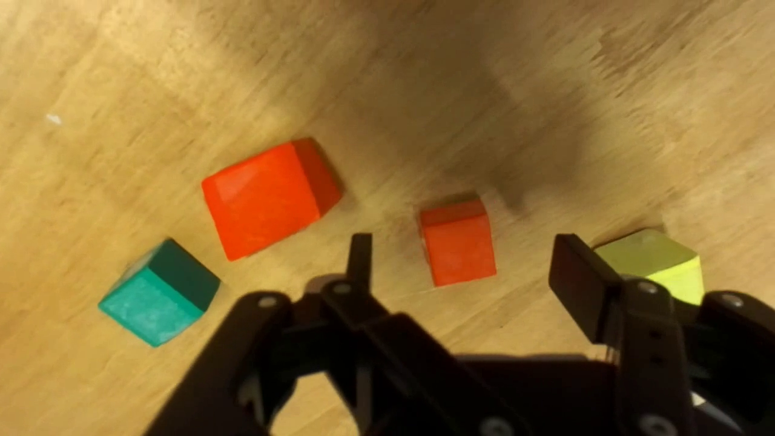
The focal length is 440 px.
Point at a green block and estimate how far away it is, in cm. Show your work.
Location: (160, 293)
Edges: (131, 269), (192, 323)
Span in the image = √((192 - 131)² + (323 - 269)²) = 81 px
Physical span ≈ 3.4 cm
Distance = focal length × physical span / span in the image = 440 × 3.4 / 81 = 18.5 cm
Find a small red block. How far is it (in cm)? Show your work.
Location: (462, 251)
Edges: (449, 202), (467, 281)
Span in the image = √((467 - 449)² + (281 - 202)²) = 81 px
Physical span ≈ 3.5 cm
Distance = focal length × physical span / span in the image = 440 × 3.5 / 81 = 19.0 cm
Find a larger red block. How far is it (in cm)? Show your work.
Location: (266, 203)
Edges: (214, 222), (332, 167)
Span in the image = √((332 - 214)² + (222 - 167)²) = 130 px
Physical span ≈ 5.2 cm
Distance = focal length × physical span / span in the image = 440 × 5.2 / 130 = 17.6 cm
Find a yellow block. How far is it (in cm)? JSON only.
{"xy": [657, 257], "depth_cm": 18.9}
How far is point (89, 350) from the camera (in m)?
0.237
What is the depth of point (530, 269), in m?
0.216
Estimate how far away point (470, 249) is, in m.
0.183
